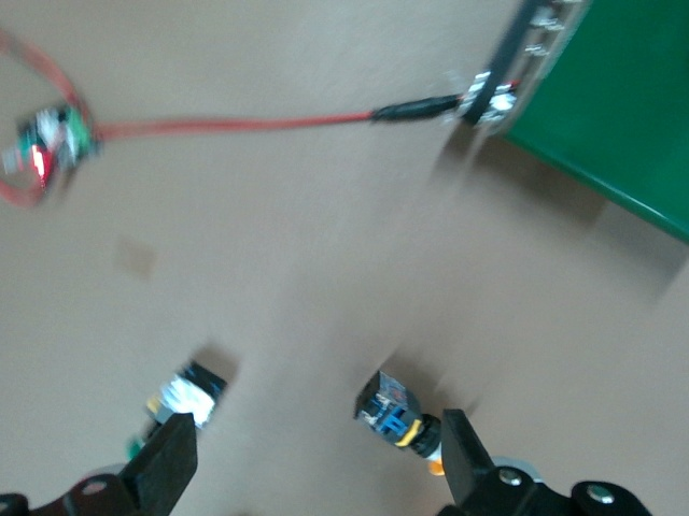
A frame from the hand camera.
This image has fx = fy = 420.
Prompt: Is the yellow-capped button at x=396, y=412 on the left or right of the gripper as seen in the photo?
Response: Right

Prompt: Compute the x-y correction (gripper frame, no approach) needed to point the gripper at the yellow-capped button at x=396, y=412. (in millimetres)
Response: 44 millimetres to the right, then 51 millimetres down

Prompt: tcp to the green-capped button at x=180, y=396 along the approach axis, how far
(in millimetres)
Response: About 126 millimetres

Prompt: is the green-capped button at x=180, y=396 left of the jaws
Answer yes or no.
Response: Yes

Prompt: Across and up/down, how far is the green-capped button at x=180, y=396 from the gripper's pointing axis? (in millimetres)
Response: 108 millimetres to the left, then 44 millimetres down

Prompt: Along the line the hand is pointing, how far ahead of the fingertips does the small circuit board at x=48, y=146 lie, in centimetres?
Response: About 13.2 centimetres

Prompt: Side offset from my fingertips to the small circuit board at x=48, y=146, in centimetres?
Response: 19.6 centimetres to the left

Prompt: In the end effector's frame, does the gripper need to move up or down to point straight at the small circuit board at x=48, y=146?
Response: Up

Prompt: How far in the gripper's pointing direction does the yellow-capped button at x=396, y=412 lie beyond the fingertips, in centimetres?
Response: About 11.8 centimetres

